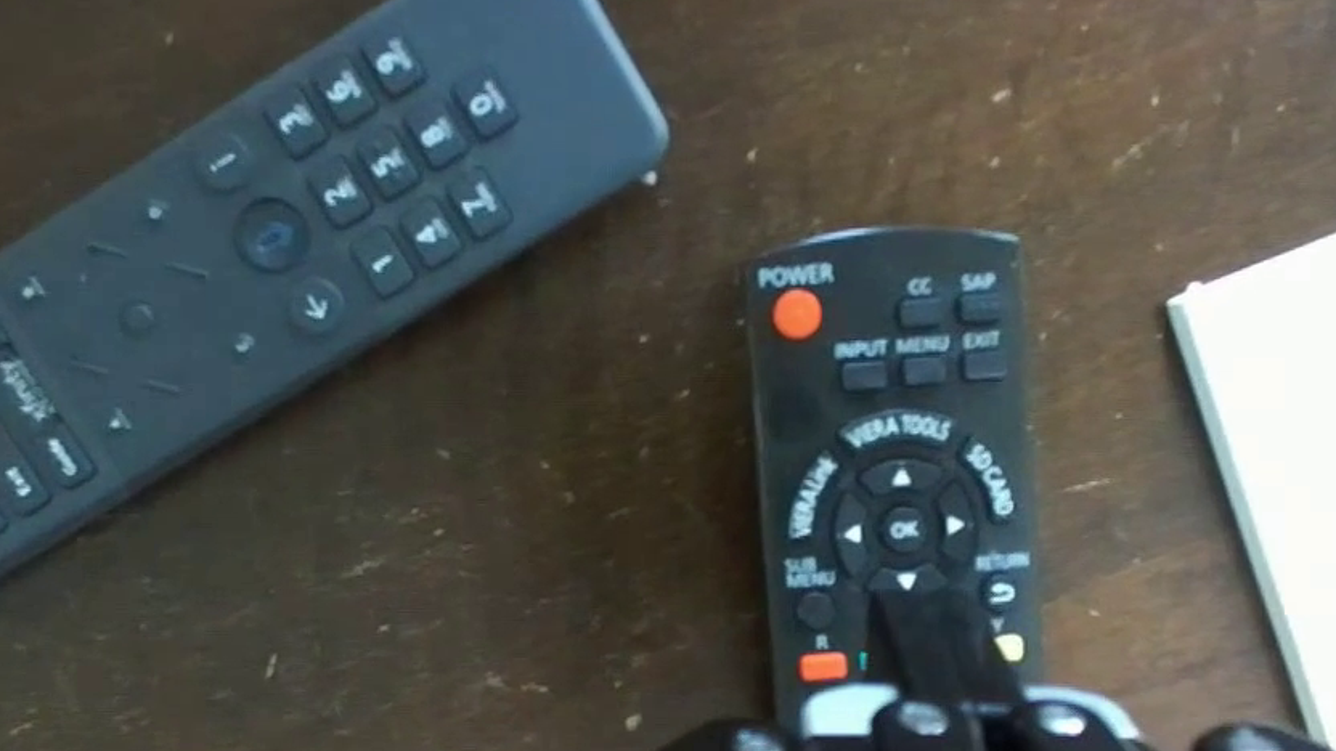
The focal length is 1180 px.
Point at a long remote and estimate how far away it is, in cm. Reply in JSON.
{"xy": [354, 190], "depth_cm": 19.3}
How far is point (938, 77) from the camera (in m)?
0.222
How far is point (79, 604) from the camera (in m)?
0.221
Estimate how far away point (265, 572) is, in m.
0.222
